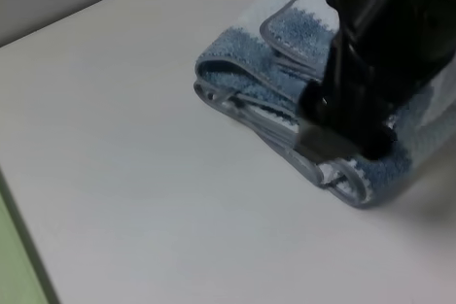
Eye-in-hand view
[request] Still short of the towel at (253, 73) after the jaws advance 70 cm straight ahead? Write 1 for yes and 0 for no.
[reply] 0
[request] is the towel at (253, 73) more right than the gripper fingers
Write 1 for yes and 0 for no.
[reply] 1
